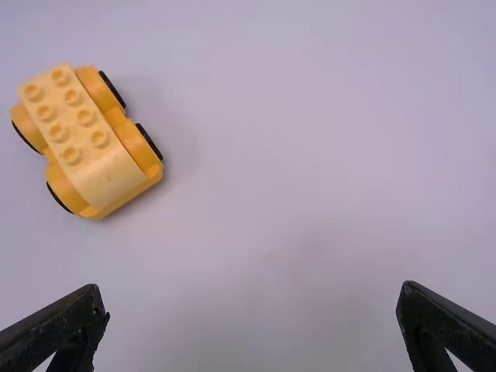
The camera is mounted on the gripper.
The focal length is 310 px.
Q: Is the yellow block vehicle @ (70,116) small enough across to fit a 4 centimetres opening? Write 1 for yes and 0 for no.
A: 0
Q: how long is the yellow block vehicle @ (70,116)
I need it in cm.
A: Roughly 8.6 centimetres at its longest.
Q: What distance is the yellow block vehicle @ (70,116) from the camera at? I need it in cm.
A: It's about 16.0 centimetres away.
